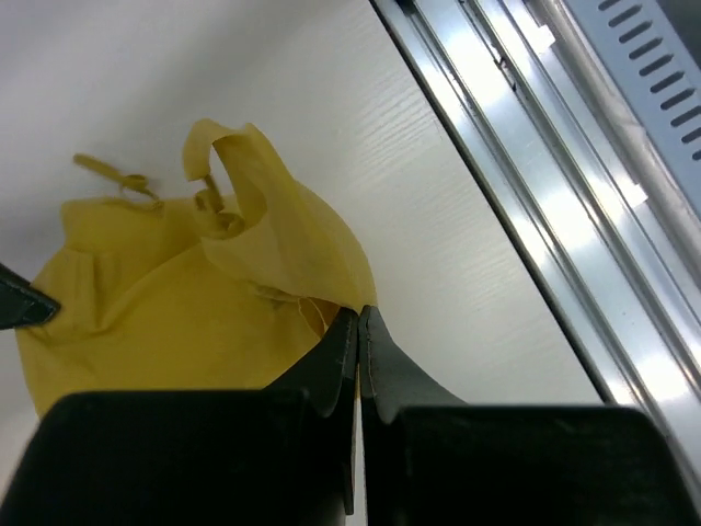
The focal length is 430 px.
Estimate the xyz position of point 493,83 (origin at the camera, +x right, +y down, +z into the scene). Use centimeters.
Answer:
(8.2, -10.7, 25.4)

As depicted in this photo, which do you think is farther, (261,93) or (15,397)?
(15,397)

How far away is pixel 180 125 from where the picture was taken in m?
0.29

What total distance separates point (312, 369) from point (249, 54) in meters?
0.26

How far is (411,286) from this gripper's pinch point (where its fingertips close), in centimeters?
12.3

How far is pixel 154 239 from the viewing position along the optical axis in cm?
25.5

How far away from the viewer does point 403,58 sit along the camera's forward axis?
0.26 metres

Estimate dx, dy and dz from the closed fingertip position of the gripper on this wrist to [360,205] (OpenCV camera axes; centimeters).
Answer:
(0.2, -5.6, 12.1)

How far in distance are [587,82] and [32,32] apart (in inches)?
14.87

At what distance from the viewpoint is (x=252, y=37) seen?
279 mm

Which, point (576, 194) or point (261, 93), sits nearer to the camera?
point (576, 194)

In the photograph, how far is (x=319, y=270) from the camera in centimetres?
16.6

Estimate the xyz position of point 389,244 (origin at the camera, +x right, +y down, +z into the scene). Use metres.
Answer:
(0.021, -0.012, 0.268)

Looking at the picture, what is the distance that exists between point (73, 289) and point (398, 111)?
215 millimetres

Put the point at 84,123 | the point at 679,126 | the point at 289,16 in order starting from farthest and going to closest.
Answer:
the point at 84,123
the point at 289,16
the point at 679,126

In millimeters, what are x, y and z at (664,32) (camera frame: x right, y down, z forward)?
(170, -128, 234)

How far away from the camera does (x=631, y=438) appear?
0.03 meters

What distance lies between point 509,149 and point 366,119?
3.51 inches

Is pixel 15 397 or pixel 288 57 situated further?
pixel 15 397

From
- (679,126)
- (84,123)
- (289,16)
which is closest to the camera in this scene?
(679,126)

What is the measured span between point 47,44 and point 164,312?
0.732 feet

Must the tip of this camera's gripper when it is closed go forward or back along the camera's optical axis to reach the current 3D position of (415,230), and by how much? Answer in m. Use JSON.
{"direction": "forward", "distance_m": 0.116}

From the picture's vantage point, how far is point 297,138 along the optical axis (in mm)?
276

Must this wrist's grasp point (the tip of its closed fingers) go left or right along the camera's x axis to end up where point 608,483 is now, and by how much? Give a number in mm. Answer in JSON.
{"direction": "right", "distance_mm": 17}

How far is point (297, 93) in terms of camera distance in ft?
0.90

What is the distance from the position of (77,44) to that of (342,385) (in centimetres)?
34.4

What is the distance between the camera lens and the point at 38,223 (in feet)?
1.02
